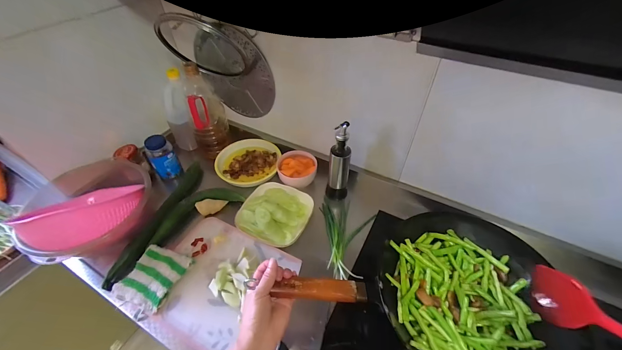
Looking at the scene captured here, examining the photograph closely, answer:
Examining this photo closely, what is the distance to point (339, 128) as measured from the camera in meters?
0.612

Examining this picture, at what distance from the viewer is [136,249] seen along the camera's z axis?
2.065 ft

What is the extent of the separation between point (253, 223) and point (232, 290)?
0.162 meters

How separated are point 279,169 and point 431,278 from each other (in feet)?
1.480

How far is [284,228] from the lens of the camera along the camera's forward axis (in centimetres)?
65.8

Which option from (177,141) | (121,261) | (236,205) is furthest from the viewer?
(177,141)

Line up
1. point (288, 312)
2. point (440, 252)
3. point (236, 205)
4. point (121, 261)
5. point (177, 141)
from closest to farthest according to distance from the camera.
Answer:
point (288, 312) < point (440, 252) < point (121, 261) < point (236, 205) < point (177, 141)

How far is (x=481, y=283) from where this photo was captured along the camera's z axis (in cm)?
49.9

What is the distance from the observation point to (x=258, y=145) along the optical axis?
34.56 inches

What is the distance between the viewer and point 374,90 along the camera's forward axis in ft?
2.111

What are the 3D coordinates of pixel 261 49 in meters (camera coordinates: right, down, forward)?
(-0.125, -0.317, 0.669)

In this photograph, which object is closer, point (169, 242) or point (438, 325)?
point (438, 325)

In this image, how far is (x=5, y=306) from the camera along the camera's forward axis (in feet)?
2.363

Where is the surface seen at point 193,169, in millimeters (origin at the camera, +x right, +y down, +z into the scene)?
(-362, -18, 810)

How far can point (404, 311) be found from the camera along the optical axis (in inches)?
18.11

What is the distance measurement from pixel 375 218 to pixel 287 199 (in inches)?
9.36

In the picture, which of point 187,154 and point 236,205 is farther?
point 187,154

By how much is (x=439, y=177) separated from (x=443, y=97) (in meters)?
0.210

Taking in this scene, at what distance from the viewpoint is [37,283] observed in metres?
0.765

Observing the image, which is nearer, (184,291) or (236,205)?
(184,291)

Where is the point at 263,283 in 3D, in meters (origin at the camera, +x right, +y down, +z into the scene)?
(-0.067, 0.154, 0.376)

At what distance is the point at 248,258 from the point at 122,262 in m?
0.294

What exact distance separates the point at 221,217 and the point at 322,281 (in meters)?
0.393
